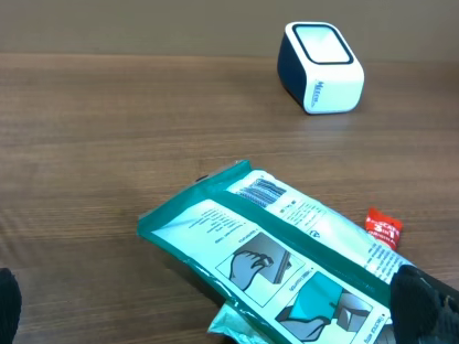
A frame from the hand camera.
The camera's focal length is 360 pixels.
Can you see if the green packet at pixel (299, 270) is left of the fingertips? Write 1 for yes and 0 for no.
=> 0
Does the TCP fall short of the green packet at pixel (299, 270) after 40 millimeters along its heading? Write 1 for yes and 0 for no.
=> 1
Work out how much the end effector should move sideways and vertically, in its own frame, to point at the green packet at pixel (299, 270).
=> 62 millimeters to the right / 97 millimeters down
